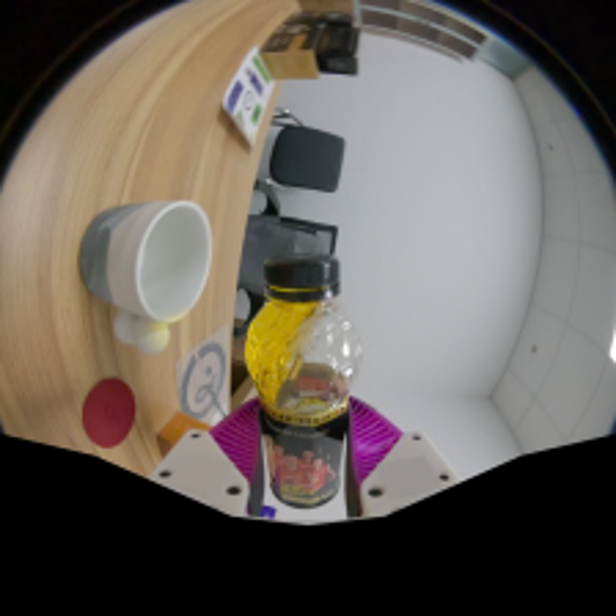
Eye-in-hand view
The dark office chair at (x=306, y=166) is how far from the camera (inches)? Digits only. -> 44.8
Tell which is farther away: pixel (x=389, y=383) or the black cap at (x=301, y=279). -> pixel (x=389, y=383)
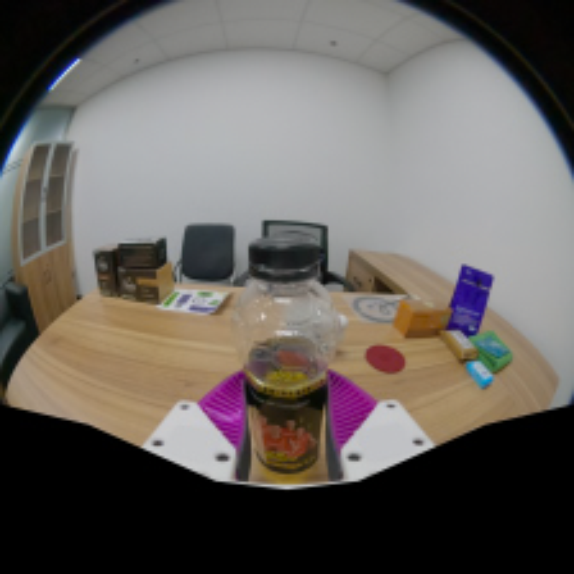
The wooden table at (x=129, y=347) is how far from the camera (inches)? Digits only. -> 13.9
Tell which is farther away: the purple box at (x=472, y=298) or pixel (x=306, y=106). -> pixel (x=306, y=106)
